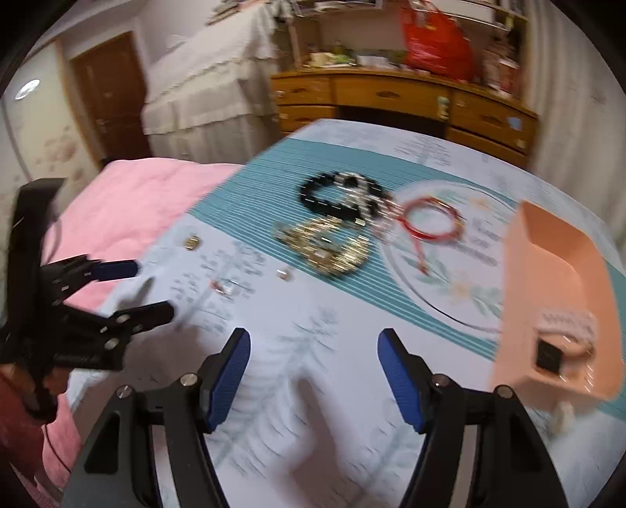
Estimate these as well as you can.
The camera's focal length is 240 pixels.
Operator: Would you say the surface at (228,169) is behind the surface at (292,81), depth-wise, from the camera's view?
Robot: no
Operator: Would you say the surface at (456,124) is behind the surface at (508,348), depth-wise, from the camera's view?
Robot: yes
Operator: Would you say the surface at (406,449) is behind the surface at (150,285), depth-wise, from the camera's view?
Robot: no
